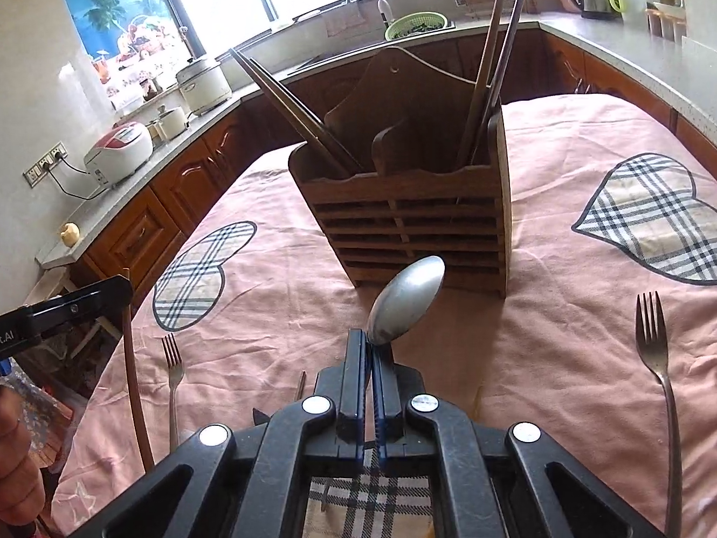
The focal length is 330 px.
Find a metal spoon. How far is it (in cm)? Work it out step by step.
Location: (407, 299)
Edges: (369, 340), (441, 259)
Size in the image = sqrt((441 - 369)**2 + (340 - 259)**2) = 108 px
Physical size ~ 3.5 cm
Depth = focal length * physical size / size in the image = 330 * 3.5 / 108 = 10.7 cm
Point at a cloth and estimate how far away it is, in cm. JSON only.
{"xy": [227, 373], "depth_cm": 28.0}
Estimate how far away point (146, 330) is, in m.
0.376
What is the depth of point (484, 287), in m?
0.247
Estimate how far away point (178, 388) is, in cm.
28.4
